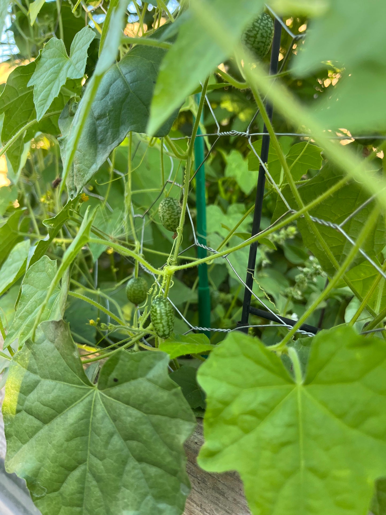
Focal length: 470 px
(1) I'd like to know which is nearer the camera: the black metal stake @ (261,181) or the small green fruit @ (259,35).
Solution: small green fruit
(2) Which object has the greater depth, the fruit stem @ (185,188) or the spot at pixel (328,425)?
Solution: fruit stem @ (185,188)
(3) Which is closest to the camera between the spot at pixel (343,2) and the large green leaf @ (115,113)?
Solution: spot at pixel (343,2)
